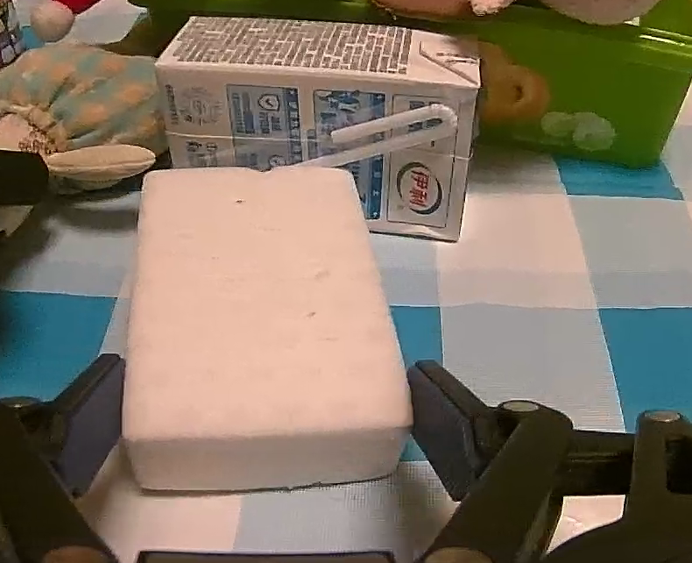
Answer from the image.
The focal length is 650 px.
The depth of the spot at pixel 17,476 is 71mm.
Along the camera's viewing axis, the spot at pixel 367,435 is 142mm out.
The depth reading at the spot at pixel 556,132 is 257mm.
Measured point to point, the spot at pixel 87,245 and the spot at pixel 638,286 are 202mm apart.
